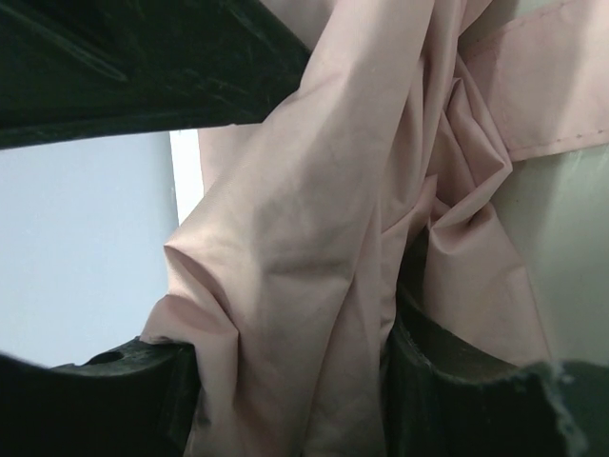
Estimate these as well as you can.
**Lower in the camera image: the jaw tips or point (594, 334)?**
Point (594, 334)

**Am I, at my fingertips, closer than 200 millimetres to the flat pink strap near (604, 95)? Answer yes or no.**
Yes

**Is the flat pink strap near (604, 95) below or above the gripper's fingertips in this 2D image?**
Above

